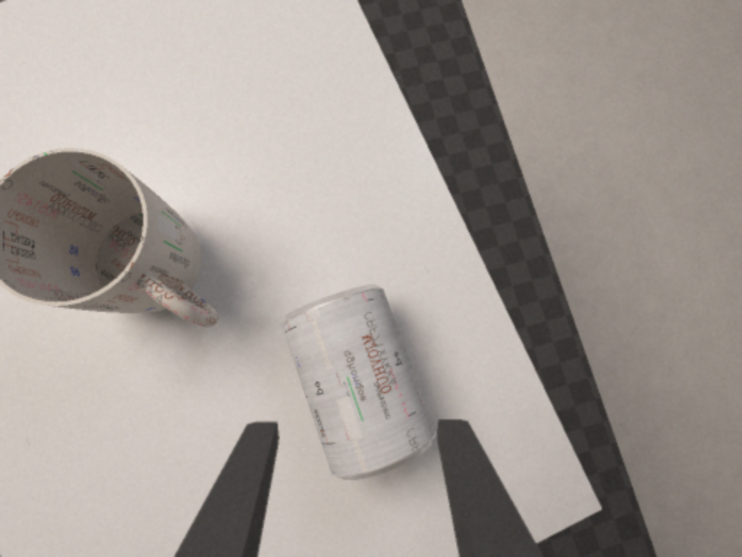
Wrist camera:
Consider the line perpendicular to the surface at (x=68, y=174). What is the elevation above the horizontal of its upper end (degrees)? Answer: Around 0 deg.
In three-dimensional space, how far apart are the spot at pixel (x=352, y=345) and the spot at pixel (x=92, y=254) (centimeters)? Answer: Around 21.9 centimetres.
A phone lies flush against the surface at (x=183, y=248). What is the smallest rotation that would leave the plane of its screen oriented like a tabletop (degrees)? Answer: Around 87 deg.
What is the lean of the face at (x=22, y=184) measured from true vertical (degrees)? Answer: Around 0 deg.
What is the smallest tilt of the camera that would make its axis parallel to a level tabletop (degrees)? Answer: Around 81 deg.
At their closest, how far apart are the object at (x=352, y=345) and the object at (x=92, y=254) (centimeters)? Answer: Around 4.2 centimetres.
